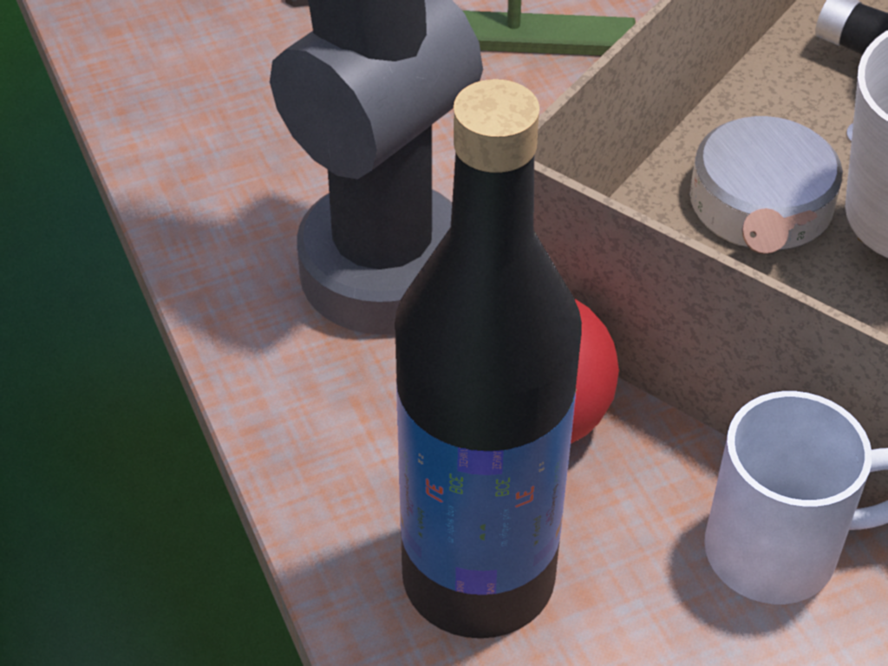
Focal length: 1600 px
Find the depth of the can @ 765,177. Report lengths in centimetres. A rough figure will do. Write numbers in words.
ninety-two centimetres
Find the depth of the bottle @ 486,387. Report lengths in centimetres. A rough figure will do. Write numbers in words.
sixty-two centimetres
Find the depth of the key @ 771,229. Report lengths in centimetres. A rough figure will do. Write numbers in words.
ninety centimetres
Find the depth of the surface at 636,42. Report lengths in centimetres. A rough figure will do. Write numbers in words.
eighty-eight centimetres
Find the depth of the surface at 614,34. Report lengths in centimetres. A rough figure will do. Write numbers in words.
one hundred four centimetres
